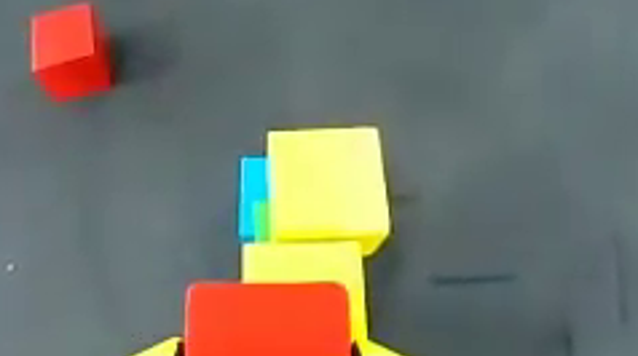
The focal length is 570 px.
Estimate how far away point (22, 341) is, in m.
0.21
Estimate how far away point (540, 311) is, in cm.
21.5
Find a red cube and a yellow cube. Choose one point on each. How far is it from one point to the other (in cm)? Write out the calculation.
Red cube: pixel (71, 52), depth ≈ 23.1 cm
Yellow cube: pixel (328, 172), depth ≈ 14.5 cm
Offset across the image ≈ 11.5 cm
Depth offset = 23.1 - 14.5 = 8.6 cm
Total distance = √(offset across the image² + depth offset²) = √(11.5² + 8.6²) = 14.4 cm
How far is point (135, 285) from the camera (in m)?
0.22
